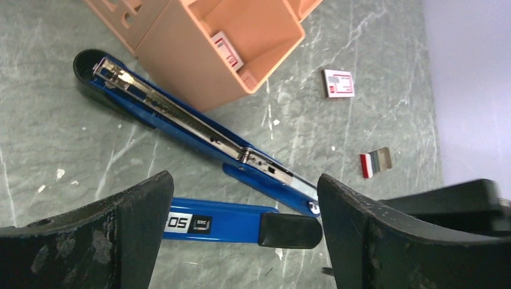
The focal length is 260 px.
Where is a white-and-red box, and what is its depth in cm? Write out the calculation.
Position in the image: (337, 78)
Edges: (337, 70), (340, 97)
Size in pixels = sqrt((340 - 337)**2 + (97 - 70)**2) = 27 px
Physical size ~ 3.9 cm
Depth = focal length * physical size / size in pixels = 260 * 3.9 / 27 = 37.6 cm
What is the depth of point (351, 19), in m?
0.43
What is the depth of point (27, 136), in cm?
16.0
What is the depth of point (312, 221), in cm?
22.2
